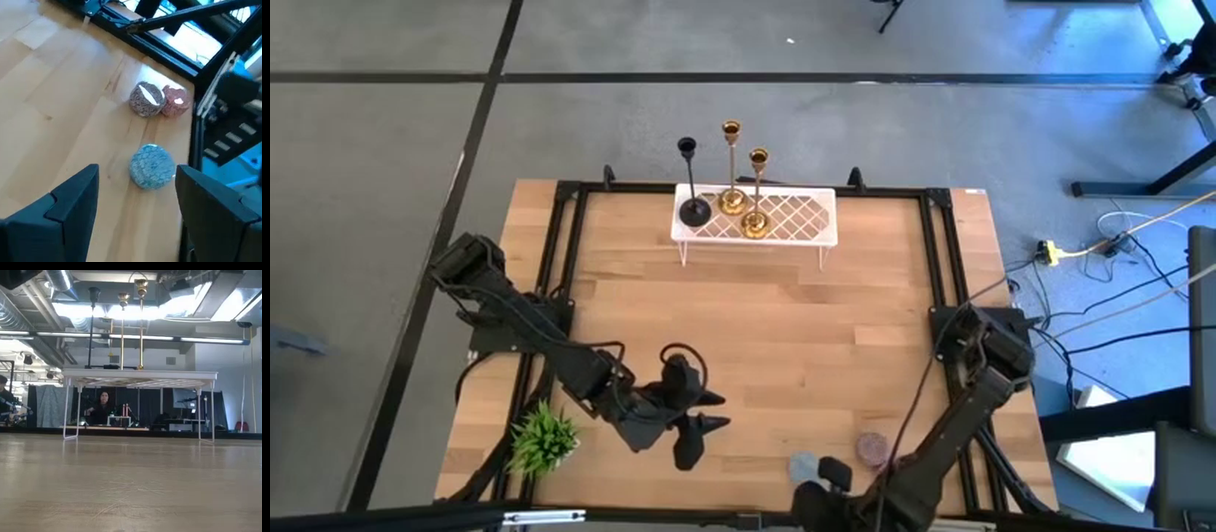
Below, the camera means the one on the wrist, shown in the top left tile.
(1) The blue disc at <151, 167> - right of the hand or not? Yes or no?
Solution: yes
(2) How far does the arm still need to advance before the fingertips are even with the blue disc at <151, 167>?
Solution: Approximately 19 cm.
